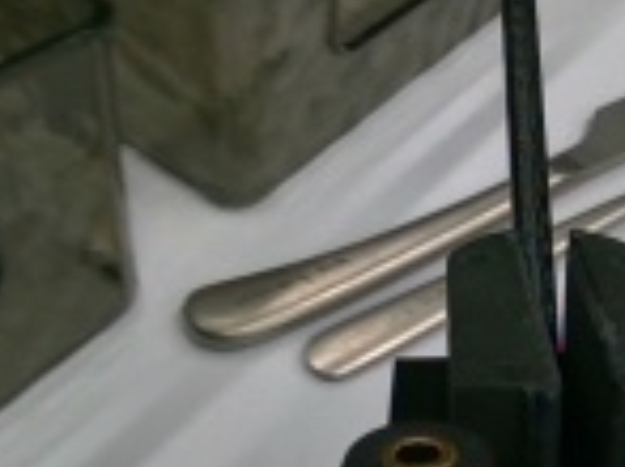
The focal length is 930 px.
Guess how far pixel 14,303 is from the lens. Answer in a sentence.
It's about 7.4 inches away.
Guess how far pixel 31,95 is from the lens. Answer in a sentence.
It's about 6.4 inches away.
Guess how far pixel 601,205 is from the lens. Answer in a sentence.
It's about 9.7 inches away.
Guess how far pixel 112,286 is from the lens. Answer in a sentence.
It's about 8.3 inches away.
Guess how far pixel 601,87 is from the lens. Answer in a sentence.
It's about 11.3 inches away.
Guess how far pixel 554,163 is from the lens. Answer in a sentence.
It's about 10.0 inches away.
